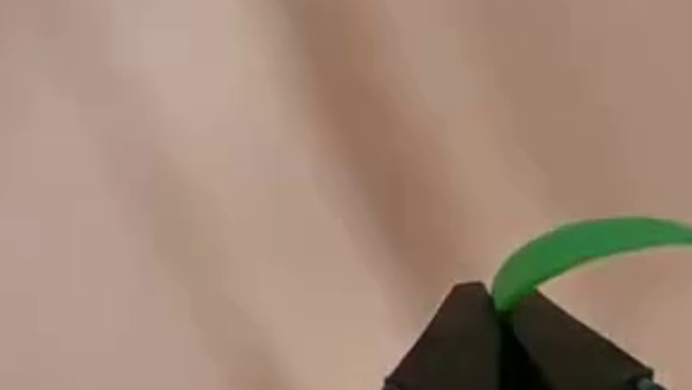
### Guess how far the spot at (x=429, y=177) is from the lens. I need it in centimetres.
approx. 20.5 cm

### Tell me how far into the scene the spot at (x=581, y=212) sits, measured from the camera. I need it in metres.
approx. 0.210 m

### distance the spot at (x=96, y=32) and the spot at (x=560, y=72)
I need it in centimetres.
approx. 11.9 cm

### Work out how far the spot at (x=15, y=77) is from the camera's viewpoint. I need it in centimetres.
approx. 19.5 cm

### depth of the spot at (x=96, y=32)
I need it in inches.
approx. 7.7 in

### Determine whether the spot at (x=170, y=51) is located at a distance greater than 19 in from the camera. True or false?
false

